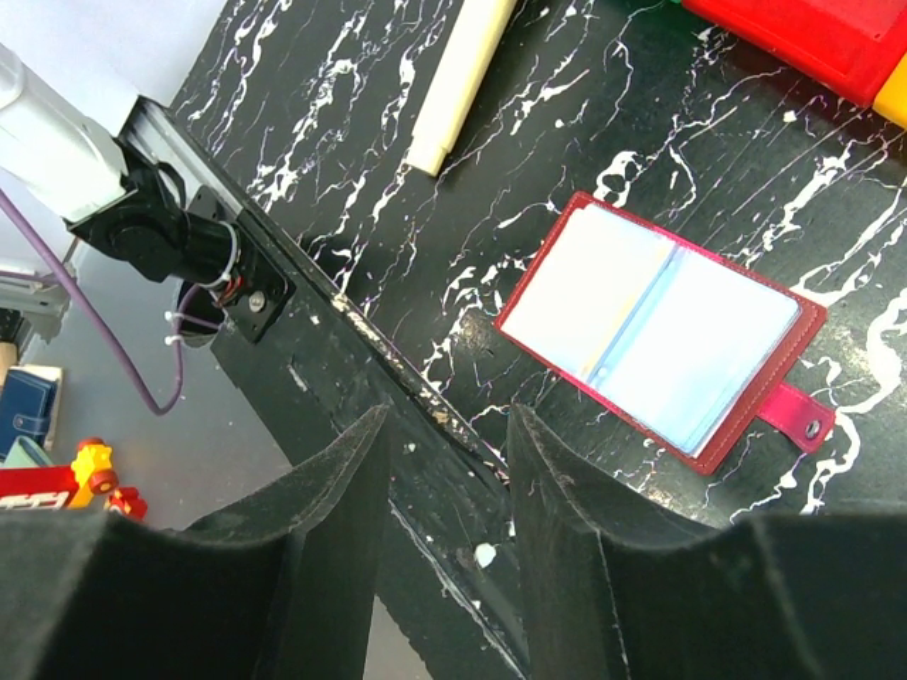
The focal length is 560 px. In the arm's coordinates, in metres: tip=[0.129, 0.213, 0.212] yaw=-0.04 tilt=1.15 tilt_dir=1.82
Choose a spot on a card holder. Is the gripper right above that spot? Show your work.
Card holder: at (672, 333)
Where the gripper would land: (642, 441)
Offset right in the image: about 0.023 m
Offset up in the image: about 0.058 m
Image right, in the arm's axes = (cos(yaw), sin(yaw)) = (cos(-0.04), sin(-0.04)) = (0.999, -0.040)
Image up, in the arm's axes = (-sin(yaw), cos(yaw)) = (0.040, 0.999)
Move = offset right * image right + offset up * image up = 0.023 * (0.999, -0.040) + 0.058 * (0.040, 0.999) = (0.025, 0.057) m
New position = tip + move = (0.129, 0.213) + (0.025, 0.057) = (0.154, 0.270) m
Distance to move = sqrt(0.025^2 + 0.057^2) = 0.062 m
Lined up (within 0.02 m)? 0.062 >= 0.02, so no
